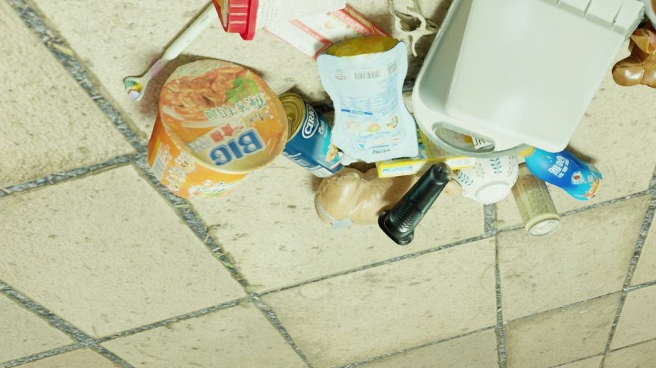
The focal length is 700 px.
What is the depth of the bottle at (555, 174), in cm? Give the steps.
Endpoints: (519, 153), (595, 194)
Physical size ≈ 14.0 cm
Size in the image = √((595 - 519)² + (194 - 153)²) = 86 px
Depth = focal length · physical size / size in the image = 700 · 14.0 / 86 = 114.0 cm
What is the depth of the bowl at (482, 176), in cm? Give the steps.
Endpoints: (454, 177), (517, 177)
Physical size ≈ 10.3 cm
Size in the image = 517 - 454 = 63 px
Depth = focal length · physical size / size in the image = 700 · 10.3 / 63 = 114.4 cm
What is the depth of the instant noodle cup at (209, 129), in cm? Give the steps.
Endpoints: (150, 135), (288, 135)
Physical size ≈ 16.5 cm
Size in the image = 288 - 150 = 138 px
Depth = focal length · physical size / size in the image = 700 · 16.5 / 138 = 83.7 cm
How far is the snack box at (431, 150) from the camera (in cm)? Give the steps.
Endpoints: (376, 168), (474, 158)
Physical size ≈ 13.8 cm
Size in the image = √((474 - 376)² + (168 - 158)²) = 99 px
Depth = focal length · physical size / size in the image = 700 · 13.8 / 99 = 97.6 cm
